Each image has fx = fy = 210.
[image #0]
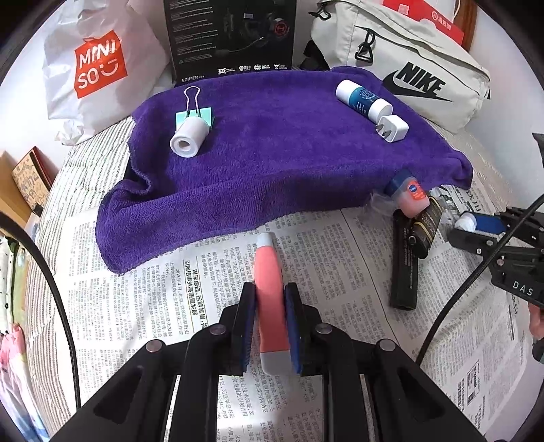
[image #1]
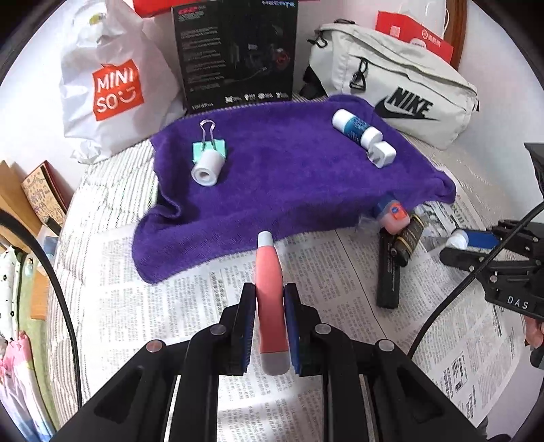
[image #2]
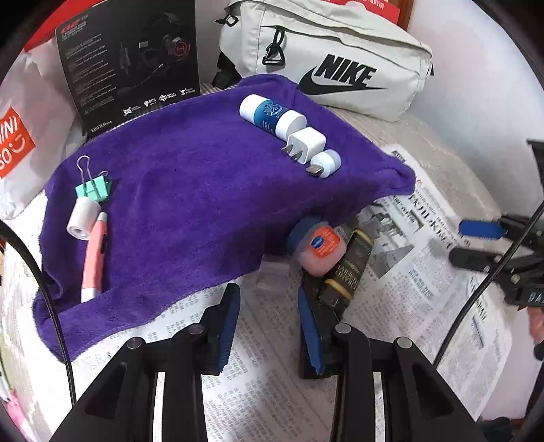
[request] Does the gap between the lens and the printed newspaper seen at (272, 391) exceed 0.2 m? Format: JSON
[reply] {"result": false}
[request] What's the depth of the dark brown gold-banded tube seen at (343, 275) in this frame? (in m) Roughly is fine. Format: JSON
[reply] {"result_m": 0.13}
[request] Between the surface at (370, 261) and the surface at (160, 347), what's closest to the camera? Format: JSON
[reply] {"result": "surface at (160, 347)"}
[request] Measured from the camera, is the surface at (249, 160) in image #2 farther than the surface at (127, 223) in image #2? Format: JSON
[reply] {"result": true}
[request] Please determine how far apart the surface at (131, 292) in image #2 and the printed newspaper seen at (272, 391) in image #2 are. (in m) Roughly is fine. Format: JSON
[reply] {"result_m": 0.11}
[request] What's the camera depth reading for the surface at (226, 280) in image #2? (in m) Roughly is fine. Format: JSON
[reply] {"result_m": 0.14}
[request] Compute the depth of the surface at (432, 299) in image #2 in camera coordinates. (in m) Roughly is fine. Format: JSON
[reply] {"result_m": 0.14}
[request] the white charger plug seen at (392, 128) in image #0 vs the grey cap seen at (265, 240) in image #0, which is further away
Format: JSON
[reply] {"result": "white charger plug"}
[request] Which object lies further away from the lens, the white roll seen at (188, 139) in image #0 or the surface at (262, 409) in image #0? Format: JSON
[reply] {"result": "white roll seen at (188, 139) in image #0"}
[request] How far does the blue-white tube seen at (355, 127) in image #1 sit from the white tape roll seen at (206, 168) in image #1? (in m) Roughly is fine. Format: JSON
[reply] {"result_m": 0.21}
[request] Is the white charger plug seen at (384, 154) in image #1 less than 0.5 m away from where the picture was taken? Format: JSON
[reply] {"result": true}
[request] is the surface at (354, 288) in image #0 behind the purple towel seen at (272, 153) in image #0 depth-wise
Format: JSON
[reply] {"result": false}
